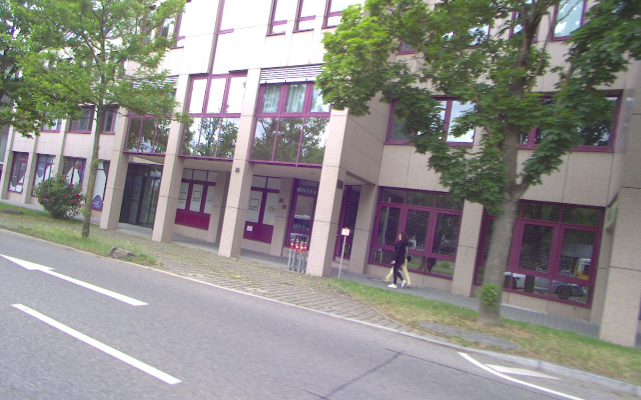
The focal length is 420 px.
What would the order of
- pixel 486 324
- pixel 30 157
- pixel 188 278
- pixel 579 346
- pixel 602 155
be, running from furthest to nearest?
pixel 30 157 > pixel 602 155 > pixel 188 278 > pixel 486 324 > pixel 579 346

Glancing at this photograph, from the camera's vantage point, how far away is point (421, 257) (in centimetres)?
1509

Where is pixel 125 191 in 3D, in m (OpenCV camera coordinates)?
(-11.09, -0.50, 22.88)

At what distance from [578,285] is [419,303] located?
20.7ft

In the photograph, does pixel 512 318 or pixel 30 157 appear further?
pixel 30 157

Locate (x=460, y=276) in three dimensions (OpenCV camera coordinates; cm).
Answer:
(455, 242, 1397)

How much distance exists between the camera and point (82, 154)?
1016 inches

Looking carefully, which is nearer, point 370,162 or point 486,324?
point 486,324

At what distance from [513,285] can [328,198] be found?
6462mm

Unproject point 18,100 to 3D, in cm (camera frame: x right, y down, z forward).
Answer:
(-1544, -493, 2039)

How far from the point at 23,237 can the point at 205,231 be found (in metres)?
9.15

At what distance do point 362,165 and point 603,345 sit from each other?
8.46 meters

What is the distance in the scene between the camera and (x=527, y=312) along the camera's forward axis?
12.0 metres

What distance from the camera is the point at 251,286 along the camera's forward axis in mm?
8997

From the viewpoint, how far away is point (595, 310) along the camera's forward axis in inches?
480

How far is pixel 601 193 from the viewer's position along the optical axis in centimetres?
1265

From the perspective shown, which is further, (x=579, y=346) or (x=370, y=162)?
(x=370, y=162)

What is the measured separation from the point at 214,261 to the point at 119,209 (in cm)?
874

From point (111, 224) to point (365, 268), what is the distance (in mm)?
11653

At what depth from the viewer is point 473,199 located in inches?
330

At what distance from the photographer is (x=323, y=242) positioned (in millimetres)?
12911

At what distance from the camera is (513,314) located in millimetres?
11207

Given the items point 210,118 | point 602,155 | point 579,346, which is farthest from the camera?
point 210,118
